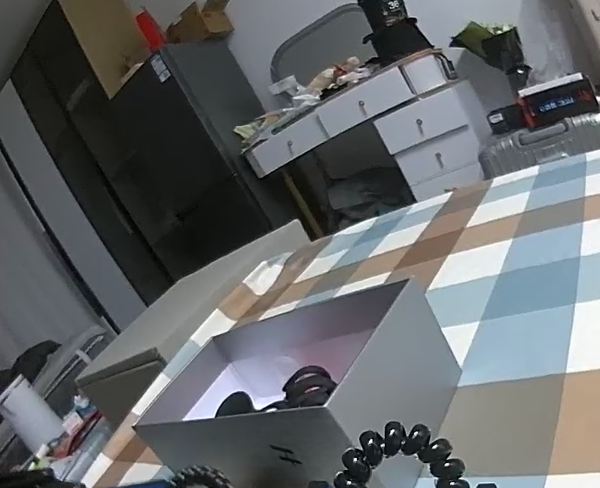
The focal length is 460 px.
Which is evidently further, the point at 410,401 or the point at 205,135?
the point at 205,135

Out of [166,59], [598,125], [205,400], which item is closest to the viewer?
[205,400]

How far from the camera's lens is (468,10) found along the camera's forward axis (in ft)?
5.970

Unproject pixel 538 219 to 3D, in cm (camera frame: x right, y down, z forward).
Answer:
(20.8, -3.1, 37.7)

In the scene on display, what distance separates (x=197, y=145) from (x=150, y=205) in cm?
60.9

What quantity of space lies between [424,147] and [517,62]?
552 millimetres

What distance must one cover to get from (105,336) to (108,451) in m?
1.549

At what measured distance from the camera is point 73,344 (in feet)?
6.219

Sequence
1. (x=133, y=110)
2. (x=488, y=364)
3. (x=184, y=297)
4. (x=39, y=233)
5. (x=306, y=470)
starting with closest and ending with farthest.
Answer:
(x=306, y=470), (x=488, y=364), (x=184, y=297), (x=133, y=110), (x=39, y=233)

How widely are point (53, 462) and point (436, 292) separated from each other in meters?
0.979

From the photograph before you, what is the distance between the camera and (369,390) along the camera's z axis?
17.8 cm

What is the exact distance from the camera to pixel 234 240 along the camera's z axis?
2363 mm

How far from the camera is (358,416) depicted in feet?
0.556

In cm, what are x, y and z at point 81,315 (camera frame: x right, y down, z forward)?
(-169.3, 43.0, 327.8)

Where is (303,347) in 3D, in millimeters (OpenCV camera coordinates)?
(2, 67, 296)

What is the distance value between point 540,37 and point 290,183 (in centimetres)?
132.2

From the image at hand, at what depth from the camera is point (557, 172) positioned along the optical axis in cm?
47.5

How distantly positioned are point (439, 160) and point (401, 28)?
556mm

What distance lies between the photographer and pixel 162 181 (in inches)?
95.34

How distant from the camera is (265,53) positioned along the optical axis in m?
2.368

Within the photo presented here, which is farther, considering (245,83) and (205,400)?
(245,83)

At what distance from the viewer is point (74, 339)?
6.525 feet

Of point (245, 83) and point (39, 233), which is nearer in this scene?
point (245, 83)
